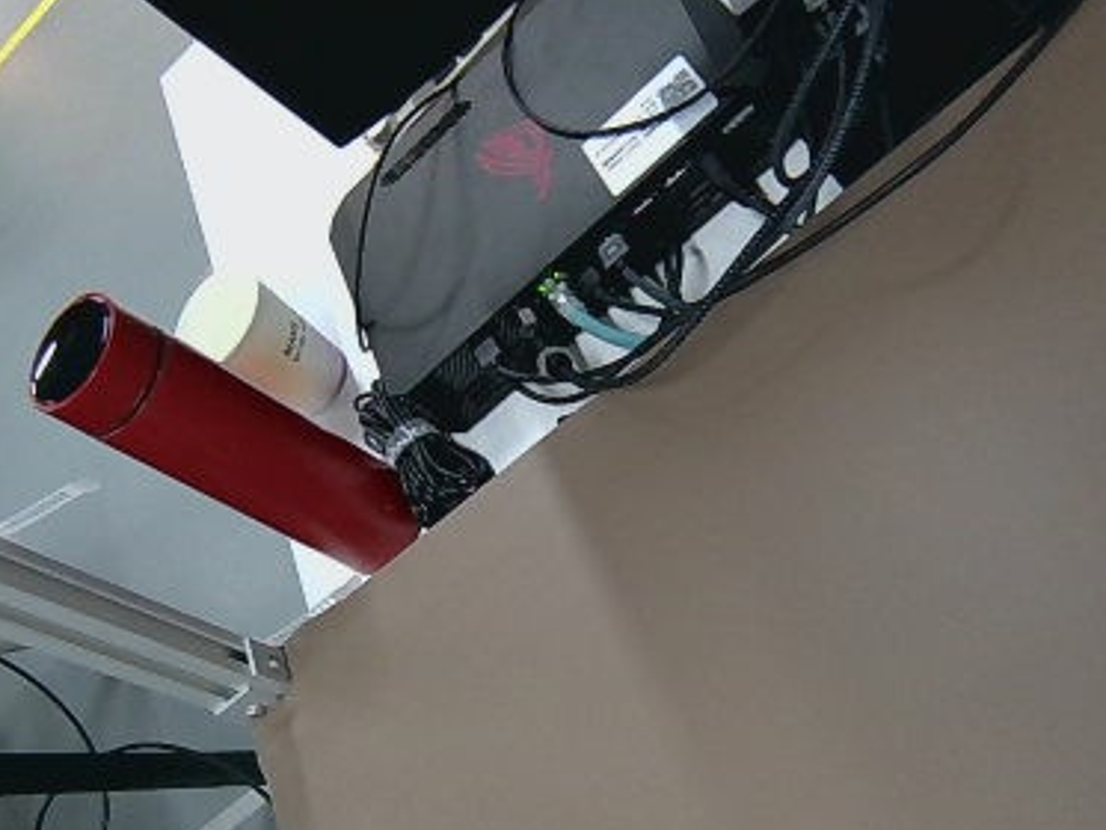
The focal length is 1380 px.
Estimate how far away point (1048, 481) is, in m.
0.51
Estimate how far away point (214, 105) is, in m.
1.09
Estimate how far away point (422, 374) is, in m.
0.76
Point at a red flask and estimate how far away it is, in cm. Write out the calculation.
Position in the image: (220, 422)
Opposite edges: (197, 490), (256, 390)
Apparent size = sqrt((256 - 197)**2 + (490 - 390)**2) = 116 px
Physical size ~ 6.0 cm
Depth = focal length * physical size / apparent size = 1380 * 6.0 / 116 = 71.4 cm
